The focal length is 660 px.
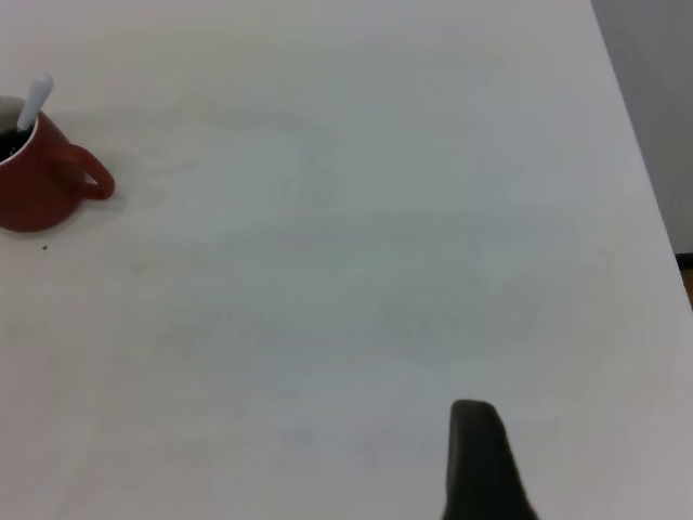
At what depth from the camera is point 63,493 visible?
1.528 ft

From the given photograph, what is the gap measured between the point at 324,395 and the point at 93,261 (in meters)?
0.230

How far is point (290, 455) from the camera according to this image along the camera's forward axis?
47.0 centimetres

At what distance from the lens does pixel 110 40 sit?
68.9 cm

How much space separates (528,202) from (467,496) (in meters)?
0.502

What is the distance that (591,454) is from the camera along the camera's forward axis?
1.510 feet

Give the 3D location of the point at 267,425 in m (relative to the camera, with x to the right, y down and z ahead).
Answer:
(-0.053, 0.117, 0.481)

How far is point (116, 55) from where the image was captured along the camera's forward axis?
26.67 inches

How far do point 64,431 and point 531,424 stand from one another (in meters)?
0.339

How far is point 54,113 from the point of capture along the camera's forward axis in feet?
2.109

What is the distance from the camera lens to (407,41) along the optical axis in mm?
667

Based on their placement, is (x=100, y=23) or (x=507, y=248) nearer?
(x=507, y=248)

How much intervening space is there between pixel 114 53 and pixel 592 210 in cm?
49.0

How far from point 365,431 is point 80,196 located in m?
0.321

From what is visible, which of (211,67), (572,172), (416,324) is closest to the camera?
(416,324)

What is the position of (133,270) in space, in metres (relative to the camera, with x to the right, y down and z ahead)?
(-0.173, 0.004, 0.552)

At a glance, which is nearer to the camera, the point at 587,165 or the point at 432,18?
the point at 587,165

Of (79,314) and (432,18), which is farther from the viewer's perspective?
(432,18)

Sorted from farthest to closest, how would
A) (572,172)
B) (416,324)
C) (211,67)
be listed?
(211,67), (572,172), (416,324)

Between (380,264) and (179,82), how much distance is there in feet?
0.940

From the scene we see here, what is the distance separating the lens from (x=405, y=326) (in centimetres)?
51.4

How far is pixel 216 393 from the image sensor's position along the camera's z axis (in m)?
0.496

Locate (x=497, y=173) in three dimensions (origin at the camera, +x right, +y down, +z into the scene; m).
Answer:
(0.138, -0.081, 0.581)
